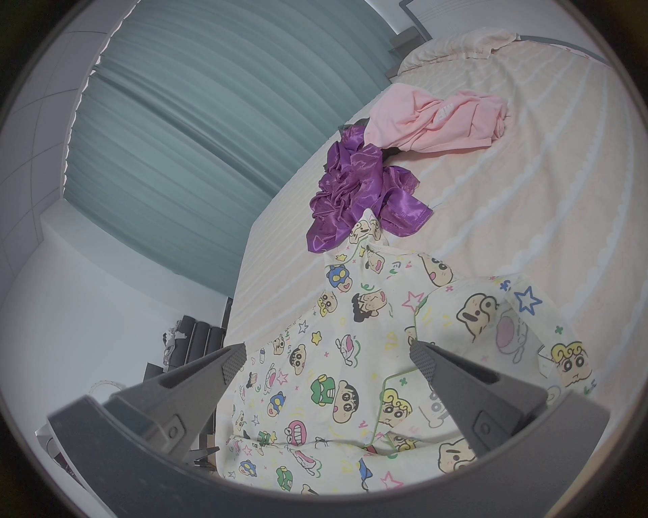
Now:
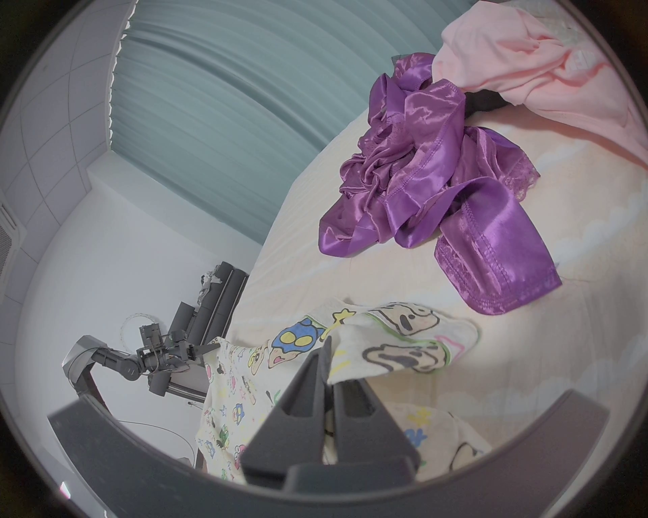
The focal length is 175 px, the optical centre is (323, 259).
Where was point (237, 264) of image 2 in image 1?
[199, 317]
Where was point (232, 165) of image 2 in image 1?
[188, 215]
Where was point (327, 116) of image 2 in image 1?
[276, 165]
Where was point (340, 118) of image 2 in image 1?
[287, 166]
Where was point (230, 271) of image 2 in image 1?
[193, 324]
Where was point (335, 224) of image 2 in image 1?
[320, 232]
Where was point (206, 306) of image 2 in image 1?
[174, 364]
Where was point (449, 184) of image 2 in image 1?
[379, 196]
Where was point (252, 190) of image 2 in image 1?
[208, 238]
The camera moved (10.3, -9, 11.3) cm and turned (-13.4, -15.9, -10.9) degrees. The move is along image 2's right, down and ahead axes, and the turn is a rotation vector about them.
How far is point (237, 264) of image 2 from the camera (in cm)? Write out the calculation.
Match in image 1: (199, 317)
Lens distortion: too large to triangulate
Depth: about 212.3 cm
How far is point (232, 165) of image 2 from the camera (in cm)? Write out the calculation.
Match in image 1: (188, 215)
Lens distortion: too large to triangulate
Depth: about 142.6 cm
